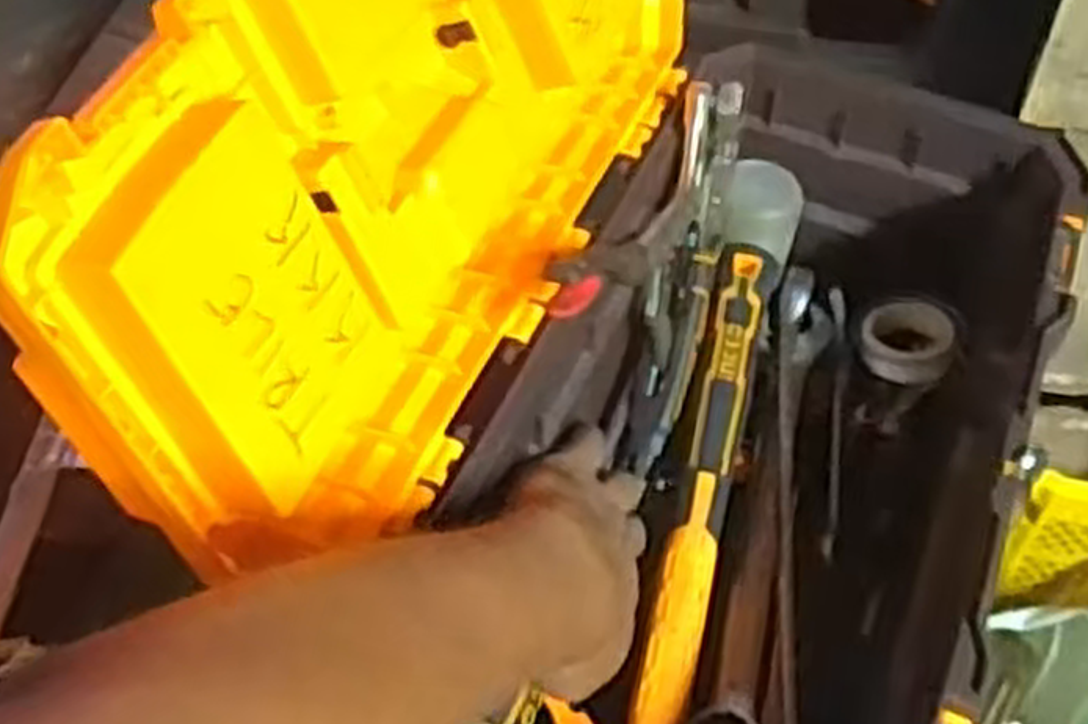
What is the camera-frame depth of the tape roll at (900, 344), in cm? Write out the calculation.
Edges: (856, 342), (957, 342)
Actual span across the view ≈ 5.7 cm
Span in pixels = 957 - 856 = 101 px
Focal length ≈ 1250 px
Depth = focal length × actual span / span in pixels = 1250 × 5.7 / 101 = 70.5 cm
